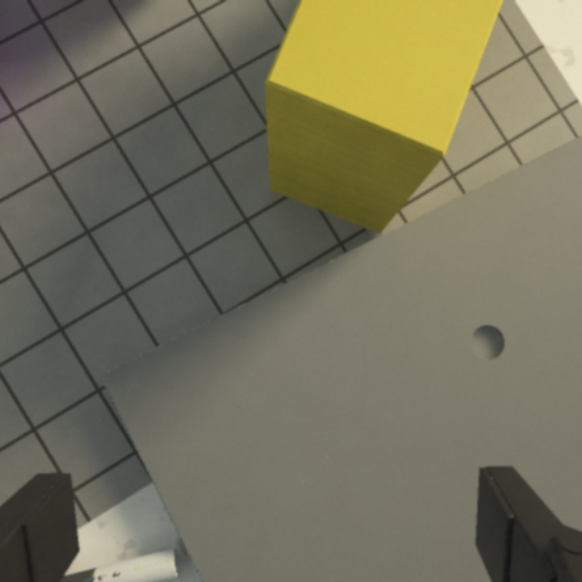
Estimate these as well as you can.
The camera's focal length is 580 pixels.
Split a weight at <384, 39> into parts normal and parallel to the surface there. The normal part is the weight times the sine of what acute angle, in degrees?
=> 90 degrees
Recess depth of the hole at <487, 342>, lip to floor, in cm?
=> 0.3 centimeters
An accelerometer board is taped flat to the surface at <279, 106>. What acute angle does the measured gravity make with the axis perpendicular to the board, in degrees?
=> 90 degrees
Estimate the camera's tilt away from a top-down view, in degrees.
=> 7 degrees
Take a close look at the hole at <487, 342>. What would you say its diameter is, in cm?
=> 1.3 centimeters
